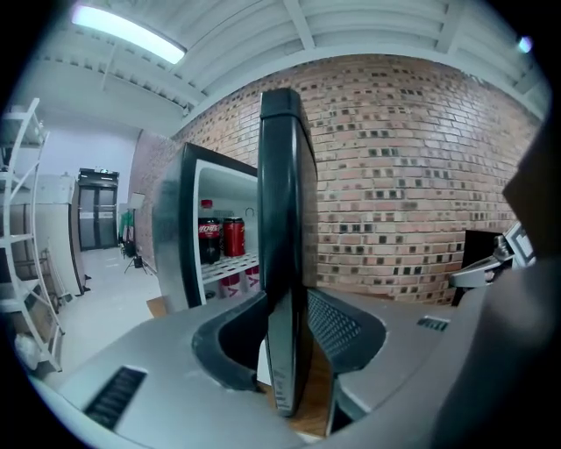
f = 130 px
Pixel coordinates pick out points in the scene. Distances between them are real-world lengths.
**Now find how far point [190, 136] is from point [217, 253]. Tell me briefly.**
They're about 182.2 cm apart.

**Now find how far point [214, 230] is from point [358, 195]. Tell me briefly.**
They're about 70.4 cm apart.

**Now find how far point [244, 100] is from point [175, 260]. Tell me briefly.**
They're about 144.8 cm apart.

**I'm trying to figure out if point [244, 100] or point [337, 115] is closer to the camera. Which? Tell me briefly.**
Point [337, 115] is closer.

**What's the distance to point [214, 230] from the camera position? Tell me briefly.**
I'd estimate 30.2 cm.

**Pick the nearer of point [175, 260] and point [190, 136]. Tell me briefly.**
Point [175, 260] is nearer the lens.

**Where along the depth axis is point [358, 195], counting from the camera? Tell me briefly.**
It's about 66.7 cm away.

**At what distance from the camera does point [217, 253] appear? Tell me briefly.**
31.6 cm from the camera.

